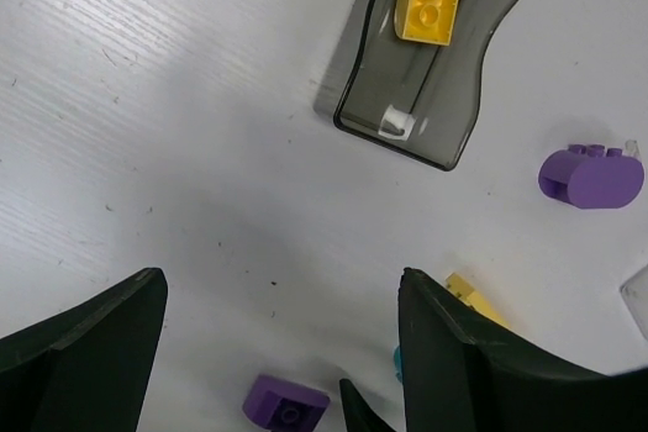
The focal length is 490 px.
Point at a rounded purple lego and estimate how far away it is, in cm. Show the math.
Location: (591, 177)
Endpoints: (591, 145), (591, 209)
Size in the image = 209 − 145 = 64 px
Actual size ≈ 4.6 cm
Distance from the camera = focal length × actual size / size in the image = 490 × 4.6 / 64 = 35.2 cm
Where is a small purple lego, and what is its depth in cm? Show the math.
Location: (286, 402)
Endpoints: (247, 395), (319, 419)
Size in the image = √((319 − 247)² + (419 − 395)²) = 76 px
Actual size ≈ 5.9 cm
Distance from the camera = focal length × actual size / size in the image = 490 × 5.9 / 76 = 38.0 cm
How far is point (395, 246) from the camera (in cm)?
36.1
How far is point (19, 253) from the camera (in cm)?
31.1
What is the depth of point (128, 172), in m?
0.31
